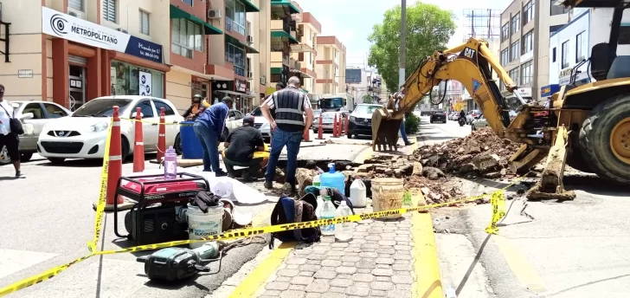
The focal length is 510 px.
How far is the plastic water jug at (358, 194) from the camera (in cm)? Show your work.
Opposite edges: (357, 176), (358, 207)
Physical span ~ 39.2 cm
Apparent span = sqrt((358 - 357)**2 + (207 - 176)**2) = 31 px
Depth = focal length * physical span / apparent span = 510 * 39.2 / 31 = 644.9 cm
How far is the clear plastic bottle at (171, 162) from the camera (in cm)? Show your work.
Opposite edges: (170, 145), (170, 179)
Physical span ~ 33.2 cm
Apparent span = 179 - 145 = 34 px
Depth = focal length * physical span / apparent span = 510 * 33.2 / 34 = 498.0 cm
